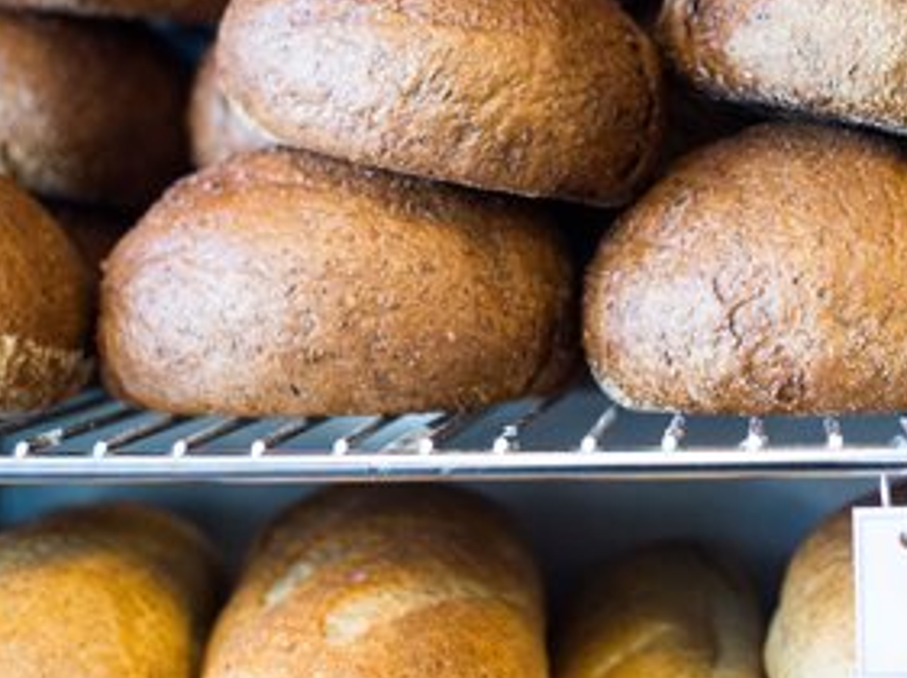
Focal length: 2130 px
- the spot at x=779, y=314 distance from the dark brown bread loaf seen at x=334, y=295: 141 millimeters
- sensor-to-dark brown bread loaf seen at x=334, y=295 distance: 671 millimeters
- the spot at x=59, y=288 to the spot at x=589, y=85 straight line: 201 millimeters
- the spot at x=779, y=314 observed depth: 664 millimeters
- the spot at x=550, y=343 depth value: 725 millimeters
